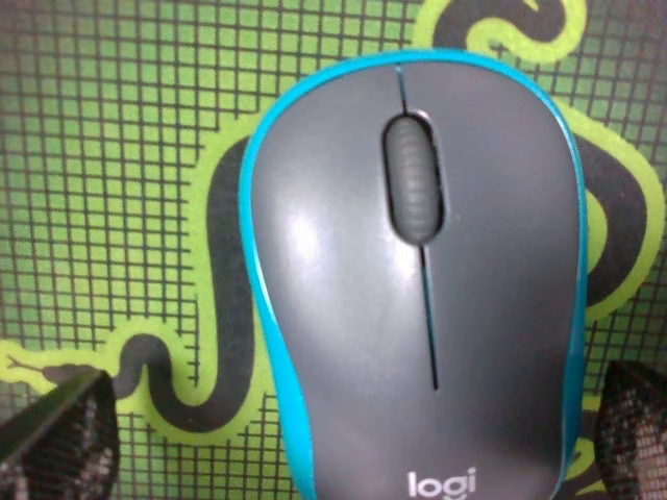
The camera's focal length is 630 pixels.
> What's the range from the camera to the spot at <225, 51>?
Along the camera's viewing axis, the spot at <225, 51> is 0.120 m out.
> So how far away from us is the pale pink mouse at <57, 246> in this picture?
I can't answer that: there isn't a pale pink mouse in the photo.
